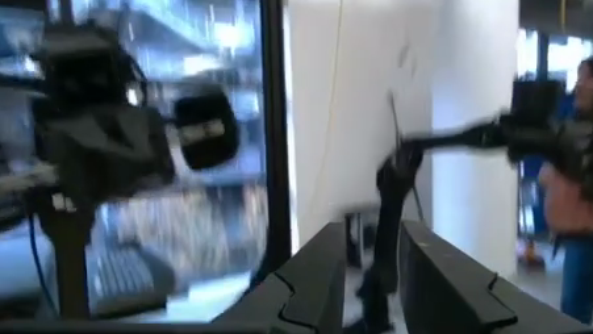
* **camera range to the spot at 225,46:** 3360 mm
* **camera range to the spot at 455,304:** 63 mm
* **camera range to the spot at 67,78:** 315 mm
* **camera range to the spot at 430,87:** 3618 mm
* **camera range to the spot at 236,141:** 377 mm
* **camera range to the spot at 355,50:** 3425 mm
